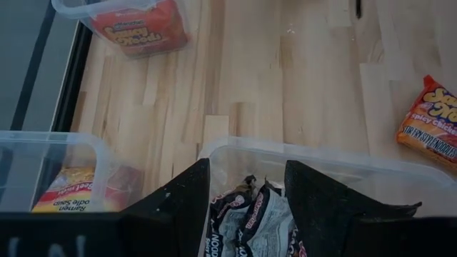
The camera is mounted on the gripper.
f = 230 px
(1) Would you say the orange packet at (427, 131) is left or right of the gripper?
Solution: right
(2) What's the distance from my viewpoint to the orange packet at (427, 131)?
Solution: 34.1 cm
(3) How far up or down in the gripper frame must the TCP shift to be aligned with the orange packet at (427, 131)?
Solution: down 6.2 cm
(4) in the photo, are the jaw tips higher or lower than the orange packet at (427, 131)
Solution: lower
